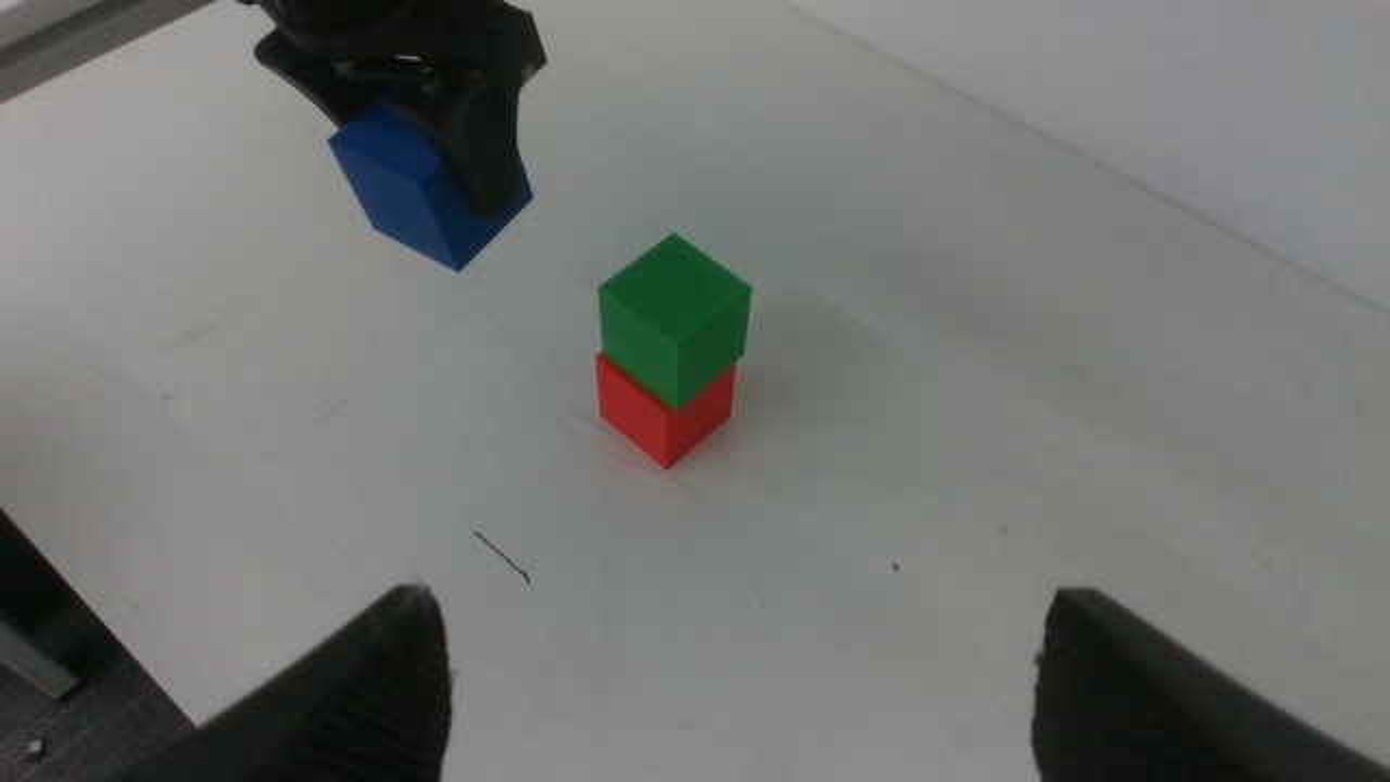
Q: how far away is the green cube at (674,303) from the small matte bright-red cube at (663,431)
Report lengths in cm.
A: 8 cm
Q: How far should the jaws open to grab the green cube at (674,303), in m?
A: 0.07 m
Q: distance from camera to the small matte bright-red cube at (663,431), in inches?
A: 19 in
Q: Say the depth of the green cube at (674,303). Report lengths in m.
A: 0.43 m
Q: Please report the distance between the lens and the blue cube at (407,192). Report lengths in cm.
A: 35 cm
